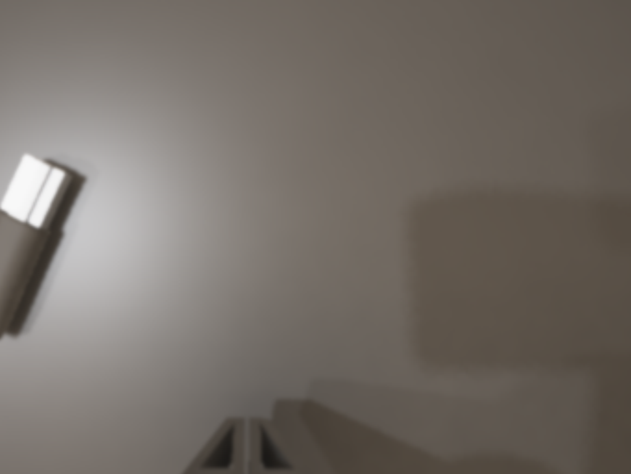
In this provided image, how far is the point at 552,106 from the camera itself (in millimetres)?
158

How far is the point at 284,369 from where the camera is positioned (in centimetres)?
15.1

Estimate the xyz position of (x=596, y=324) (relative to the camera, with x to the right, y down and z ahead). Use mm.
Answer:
(80, 22, 159)

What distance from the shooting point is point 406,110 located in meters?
0.15

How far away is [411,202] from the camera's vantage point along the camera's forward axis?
154 mm

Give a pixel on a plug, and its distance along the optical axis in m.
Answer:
[10,250], 0.133 m

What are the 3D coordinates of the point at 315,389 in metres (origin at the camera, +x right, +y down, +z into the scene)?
(0.000, 0.039, 0.152)

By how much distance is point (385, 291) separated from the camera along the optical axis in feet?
0.50

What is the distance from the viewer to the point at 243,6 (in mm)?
151

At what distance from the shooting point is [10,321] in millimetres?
140

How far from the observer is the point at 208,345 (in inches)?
5.88
